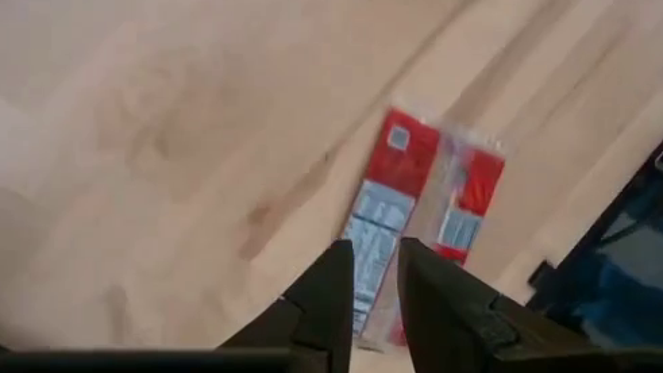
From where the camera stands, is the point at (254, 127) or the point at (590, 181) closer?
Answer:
Going with the point at (254, 127).
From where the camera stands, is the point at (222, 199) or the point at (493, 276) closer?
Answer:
Going with the point at (222, 199).
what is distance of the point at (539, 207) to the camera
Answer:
Approximately 36.9 cm.
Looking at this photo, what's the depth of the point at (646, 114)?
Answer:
The point at (646, 114) sits about 38.3 cm away.
